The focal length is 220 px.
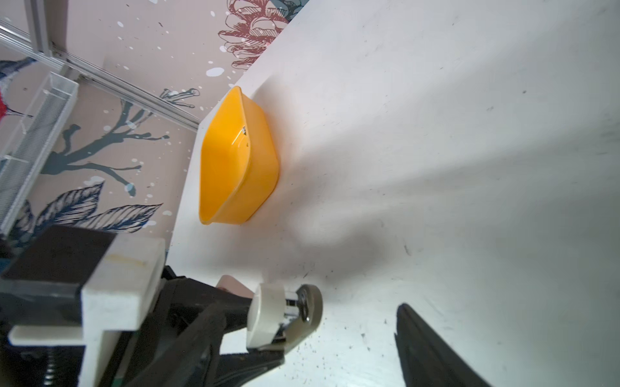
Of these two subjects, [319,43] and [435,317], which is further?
[319,43]

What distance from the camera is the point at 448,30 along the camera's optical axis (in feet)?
0.697

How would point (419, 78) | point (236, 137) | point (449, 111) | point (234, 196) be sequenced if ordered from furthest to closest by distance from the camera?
point (236, 137) > point (234, 196) > point (419, 78) > point (449, 111)

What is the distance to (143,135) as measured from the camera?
0.753 m

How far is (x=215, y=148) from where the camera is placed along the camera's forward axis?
1.599 feet

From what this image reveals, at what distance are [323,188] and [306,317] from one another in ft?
0.513

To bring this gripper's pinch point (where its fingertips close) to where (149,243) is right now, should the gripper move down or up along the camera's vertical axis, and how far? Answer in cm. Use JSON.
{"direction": "up", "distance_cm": 2.6}

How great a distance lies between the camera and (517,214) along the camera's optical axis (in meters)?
0.143

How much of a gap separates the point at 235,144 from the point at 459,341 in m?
0.488

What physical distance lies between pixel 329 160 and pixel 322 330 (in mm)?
180

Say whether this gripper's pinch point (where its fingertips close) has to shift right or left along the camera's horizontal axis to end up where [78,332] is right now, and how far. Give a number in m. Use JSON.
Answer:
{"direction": "left", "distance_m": 0.096}

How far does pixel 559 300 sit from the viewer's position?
0.122 m

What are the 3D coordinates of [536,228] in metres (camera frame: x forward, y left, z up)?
(0.135, -0.142, -0.022)

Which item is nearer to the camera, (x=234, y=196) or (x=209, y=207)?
(x=234, y=196)

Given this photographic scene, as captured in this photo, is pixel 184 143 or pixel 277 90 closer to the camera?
pixel 277 90

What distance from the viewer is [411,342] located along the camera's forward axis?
7.9 centimetres

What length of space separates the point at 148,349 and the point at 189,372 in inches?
3.74

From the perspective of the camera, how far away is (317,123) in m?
0.318

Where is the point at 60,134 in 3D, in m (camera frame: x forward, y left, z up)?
(0.613, 0.702, 0.147)

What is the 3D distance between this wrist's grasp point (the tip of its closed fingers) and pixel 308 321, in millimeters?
53

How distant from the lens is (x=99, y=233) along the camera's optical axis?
0.100m

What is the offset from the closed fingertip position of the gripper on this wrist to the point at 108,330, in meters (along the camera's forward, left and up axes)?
(0.006, 0.091, -0.010)

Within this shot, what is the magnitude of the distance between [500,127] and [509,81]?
36mm

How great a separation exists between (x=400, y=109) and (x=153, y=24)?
0.675 meters

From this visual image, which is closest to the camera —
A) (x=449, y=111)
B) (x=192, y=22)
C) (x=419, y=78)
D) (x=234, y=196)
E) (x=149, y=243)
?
(x=149, y=243)

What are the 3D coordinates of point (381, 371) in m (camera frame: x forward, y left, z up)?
(0.174, -0.058, -0.136)

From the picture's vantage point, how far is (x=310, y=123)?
0.331 meters
